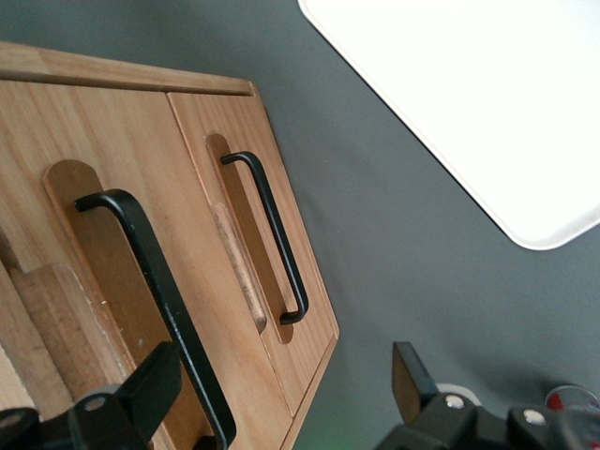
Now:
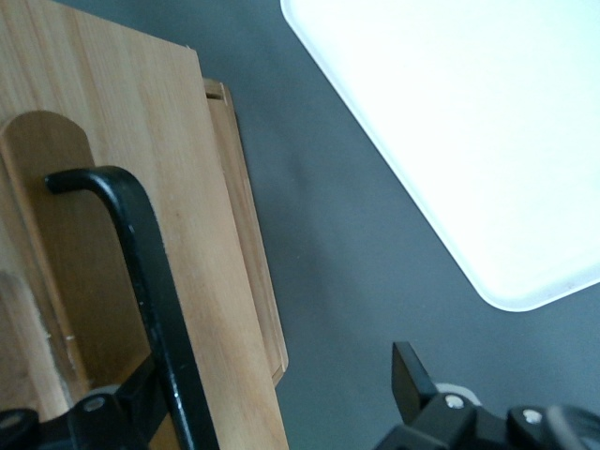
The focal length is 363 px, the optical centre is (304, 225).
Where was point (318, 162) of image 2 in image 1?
[347, 141]
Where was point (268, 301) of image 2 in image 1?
[315, 276]
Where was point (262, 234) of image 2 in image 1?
[302, 216]
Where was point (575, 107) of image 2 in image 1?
[579, 57]
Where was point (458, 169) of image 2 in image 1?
[479, 128]
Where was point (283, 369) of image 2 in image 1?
[336, 337]
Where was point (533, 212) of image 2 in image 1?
[552, 157]
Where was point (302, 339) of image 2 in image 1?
[350, 308]
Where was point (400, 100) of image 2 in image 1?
[419, 74]
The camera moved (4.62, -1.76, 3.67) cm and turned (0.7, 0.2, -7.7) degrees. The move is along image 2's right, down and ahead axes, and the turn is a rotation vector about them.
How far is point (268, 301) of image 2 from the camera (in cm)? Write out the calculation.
Same point in image 1: (315, 276)
Lens distortion: small
With the camera's turn undone = (315, 276) rotated by (-0.7, -0.2, 7.7) degrees = (307, 281)
Parallax in x = 307 − 268 = 39 px
Pixels from centre = 307 − 304 = 3 px
Depth = (focal length × move right − pixels from centre × move ahead) / parallax = (363 × 4.62 − 3 × 3.67) / 39 = (1677.06 − 11.01) / 39 = 1666.05 / 39 = 42.7 cm
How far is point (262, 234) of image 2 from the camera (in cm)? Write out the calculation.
Same point in image 1: (302, 216)
Lens distortion: small
With the camera's turn undone = (302, 216) rotated by (-0.7, -0.2, 7.7) degrees = (302, 220)
Parallax in x = 302 − 262 = 40 px
Pixels from centre = 302 − 304 = -2 px
Depth = (focal length × move right − pixels from centre × move ahead) / parallax = (363 × 4.62 − (-2) × 3.67) / 40 = (1677.06 − (-7.34)) / 40 = 1684.4 / 40 = 42.1 cm
